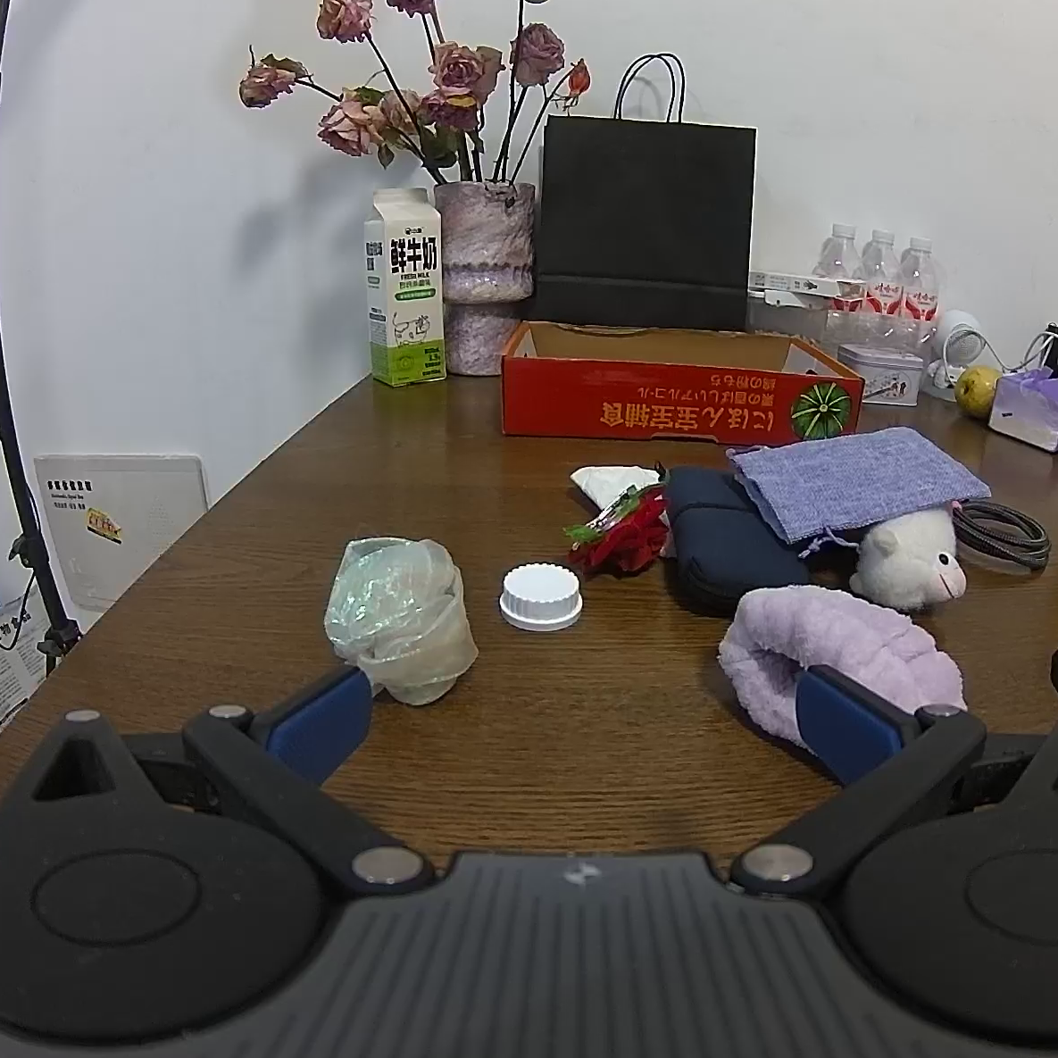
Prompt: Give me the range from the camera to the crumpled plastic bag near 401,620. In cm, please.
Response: 24.3

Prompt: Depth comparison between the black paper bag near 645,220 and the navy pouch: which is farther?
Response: black paper bag

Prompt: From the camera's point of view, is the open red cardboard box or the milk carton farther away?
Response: milk carton

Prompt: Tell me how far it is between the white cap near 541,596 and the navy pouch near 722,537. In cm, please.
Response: 10.3

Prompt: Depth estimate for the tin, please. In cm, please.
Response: 76.9

